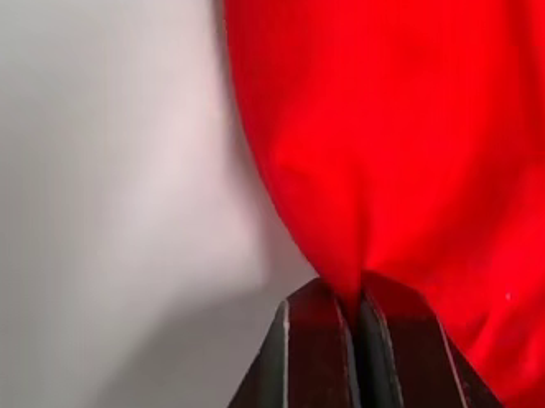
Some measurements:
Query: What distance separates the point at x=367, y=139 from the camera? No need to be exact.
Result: Estimated at 92 mm.
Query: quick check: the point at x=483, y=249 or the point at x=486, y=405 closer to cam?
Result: The nearer one is the point at x=486, y=405.
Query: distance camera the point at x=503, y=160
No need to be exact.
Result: Close to 104 mm.
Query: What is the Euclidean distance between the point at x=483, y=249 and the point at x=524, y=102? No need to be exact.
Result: Approximately 27 mm.
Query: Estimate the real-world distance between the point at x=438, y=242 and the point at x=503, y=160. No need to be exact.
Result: My estimate is 20 mm.
